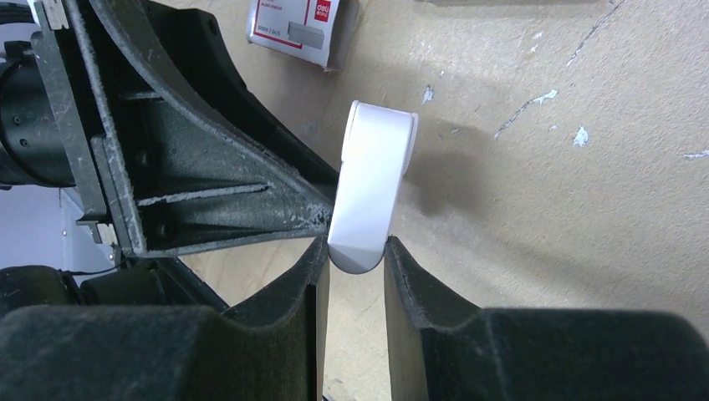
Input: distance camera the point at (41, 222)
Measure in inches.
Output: About 20.8 in
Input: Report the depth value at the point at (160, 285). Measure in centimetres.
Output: About 35.5 cm
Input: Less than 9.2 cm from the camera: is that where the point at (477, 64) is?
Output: Nope
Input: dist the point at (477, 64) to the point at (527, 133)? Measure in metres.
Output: About 0.039 m
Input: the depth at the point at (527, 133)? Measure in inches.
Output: About 6.2 in
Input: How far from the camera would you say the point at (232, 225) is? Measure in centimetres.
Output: About 15.5 cm
